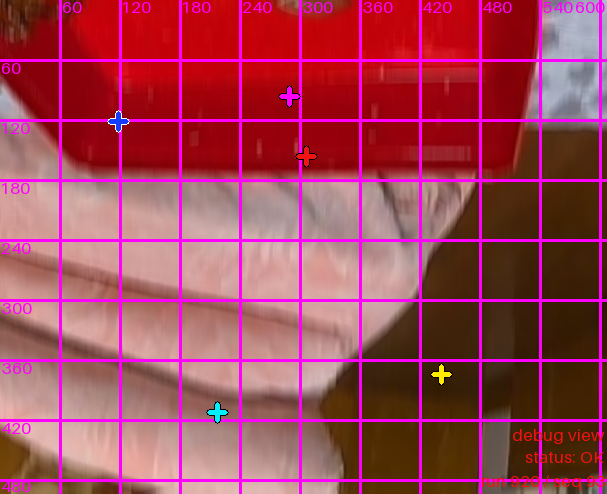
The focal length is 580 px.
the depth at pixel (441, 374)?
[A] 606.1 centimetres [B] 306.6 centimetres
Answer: [B]
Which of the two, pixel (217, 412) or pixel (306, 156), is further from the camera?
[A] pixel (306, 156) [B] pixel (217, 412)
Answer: [B]
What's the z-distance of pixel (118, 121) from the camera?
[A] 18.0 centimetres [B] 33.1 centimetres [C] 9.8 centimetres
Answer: [B]
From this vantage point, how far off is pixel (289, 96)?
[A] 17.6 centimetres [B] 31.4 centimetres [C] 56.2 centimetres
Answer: [B]
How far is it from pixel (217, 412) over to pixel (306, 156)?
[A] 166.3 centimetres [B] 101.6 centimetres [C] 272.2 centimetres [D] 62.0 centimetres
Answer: [D]
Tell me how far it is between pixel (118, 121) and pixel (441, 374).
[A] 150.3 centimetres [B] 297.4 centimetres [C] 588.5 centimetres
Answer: [B]
